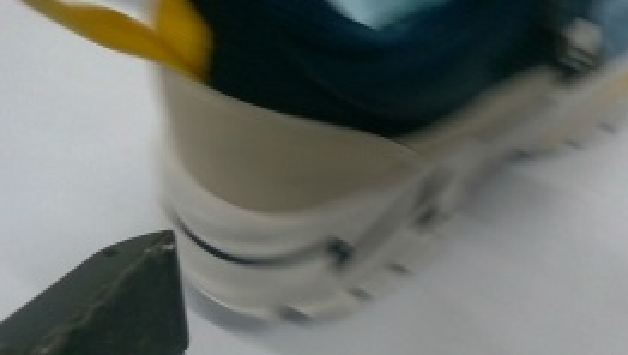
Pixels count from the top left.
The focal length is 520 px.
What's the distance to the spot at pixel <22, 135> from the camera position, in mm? 223 mm from the camera.
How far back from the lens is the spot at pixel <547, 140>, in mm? It's roughly 176 mm from the lens.
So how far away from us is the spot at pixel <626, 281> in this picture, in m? Roughly 0.149 m from the viewpoint.
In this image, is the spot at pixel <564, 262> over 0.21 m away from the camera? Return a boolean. false
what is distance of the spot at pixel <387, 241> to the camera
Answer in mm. The spot at pixel <387, 241> sits about 159 mm away.
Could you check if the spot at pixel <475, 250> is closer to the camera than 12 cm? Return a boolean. false
